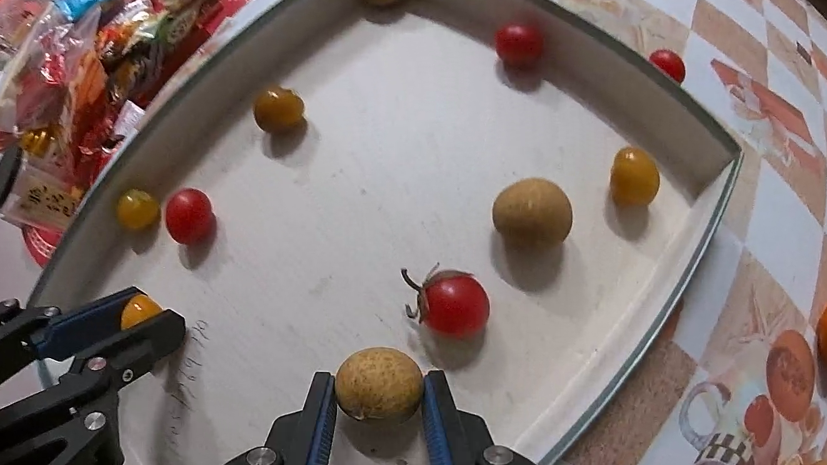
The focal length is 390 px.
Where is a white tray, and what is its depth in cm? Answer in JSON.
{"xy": [419, 130], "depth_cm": 15.1}
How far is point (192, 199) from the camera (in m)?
0.146
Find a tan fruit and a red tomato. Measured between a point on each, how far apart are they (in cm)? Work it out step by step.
Tan fruit: at (377, 384), depth: about 10.7 cm
Red tomato: at (454, 305), depth: about 11.6 cm
Difference across the image: about 3.2 cm
Depth difference = 11.6 - 10.7 = 0.9 cm
Distance = sqrt(difference across the image^2 + depth difference^2) = sqrt(3.2^2 + 0.9^2) = 3.3 cm
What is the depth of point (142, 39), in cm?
38.0
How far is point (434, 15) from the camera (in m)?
0.165
